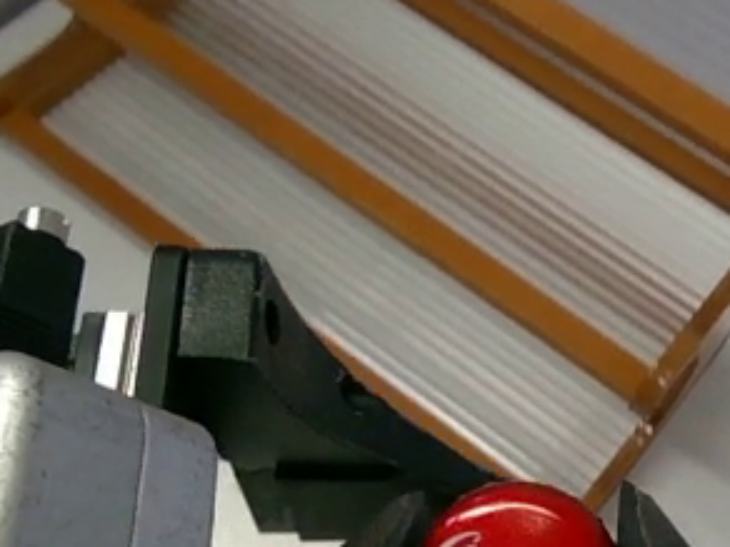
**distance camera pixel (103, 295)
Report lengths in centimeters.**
It's roughly 67.9 centimeters from the lens.

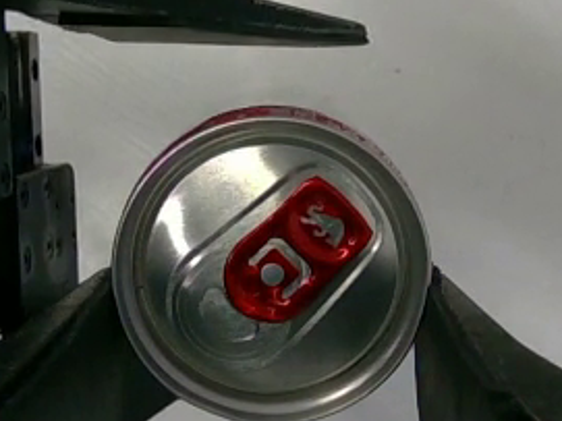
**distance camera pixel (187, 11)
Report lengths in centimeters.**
It's roughly 17.3 centimeters from the lens.

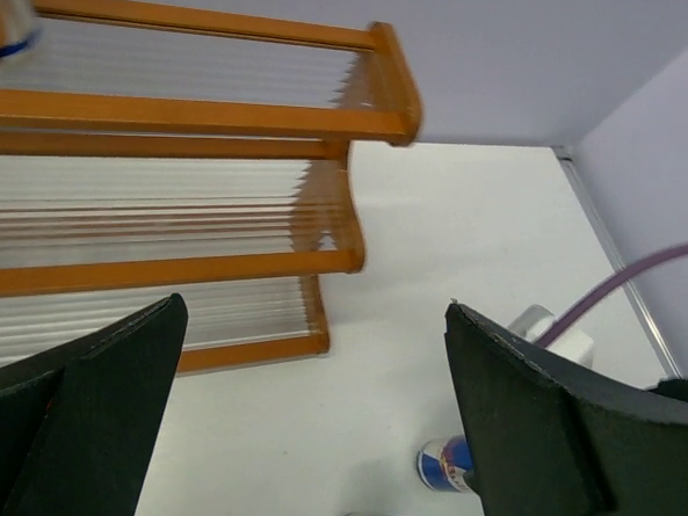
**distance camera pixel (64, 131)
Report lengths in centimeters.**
It's roughly 24.3 centimeters from the lens.

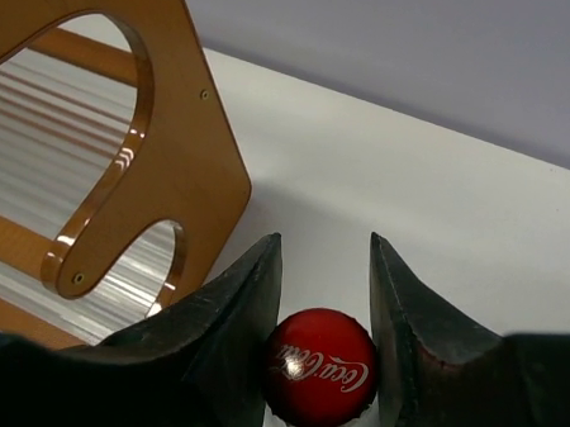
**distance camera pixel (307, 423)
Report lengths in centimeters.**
It's roughly 10.5 centimeters from the lens.

